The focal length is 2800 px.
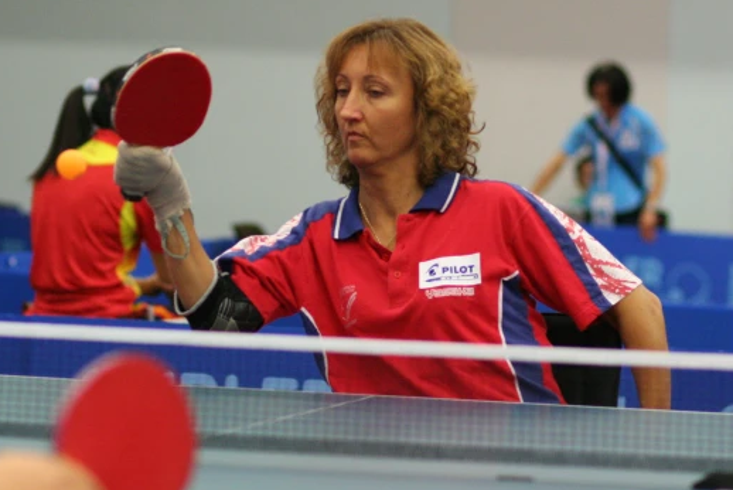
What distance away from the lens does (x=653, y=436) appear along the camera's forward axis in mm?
3902

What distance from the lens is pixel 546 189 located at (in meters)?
19.2

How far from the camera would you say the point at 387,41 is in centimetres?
501

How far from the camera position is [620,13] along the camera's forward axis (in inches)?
753

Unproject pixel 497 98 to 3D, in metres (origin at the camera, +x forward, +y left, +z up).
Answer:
(19.43, -0.91, 1.02)

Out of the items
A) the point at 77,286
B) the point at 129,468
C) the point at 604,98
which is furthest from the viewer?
the point at 604,98

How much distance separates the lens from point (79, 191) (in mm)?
8282

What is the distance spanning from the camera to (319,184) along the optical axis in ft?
65.4

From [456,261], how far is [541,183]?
42.3 ft

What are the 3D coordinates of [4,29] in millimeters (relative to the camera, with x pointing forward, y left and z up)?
(20361, 2638, 1575)

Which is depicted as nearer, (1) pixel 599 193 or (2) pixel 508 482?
(2) pixel 508 482

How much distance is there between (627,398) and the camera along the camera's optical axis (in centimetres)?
699

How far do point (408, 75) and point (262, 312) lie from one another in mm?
496

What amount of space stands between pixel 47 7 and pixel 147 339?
654 inches

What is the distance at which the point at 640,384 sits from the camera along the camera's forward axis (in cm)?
494

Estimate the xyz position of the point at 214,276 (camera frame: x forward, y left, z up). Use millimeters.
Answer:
(4879, 265, -56)

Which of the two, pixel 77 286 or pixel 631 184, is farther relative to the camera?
pixel 631 184

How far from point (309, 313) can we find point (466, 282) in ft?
1.19

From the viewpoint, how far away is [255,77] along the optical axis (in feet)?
65.5

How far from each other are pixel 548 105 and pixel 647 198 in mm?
3068

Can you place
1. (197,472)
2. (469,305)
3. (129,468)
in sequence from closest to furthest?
(129,468) → (197,472) → (469,305)

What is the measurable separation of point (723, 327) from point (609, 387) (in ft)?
8.14

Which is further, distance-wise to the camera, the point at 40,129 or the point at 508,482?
the point at 40,129
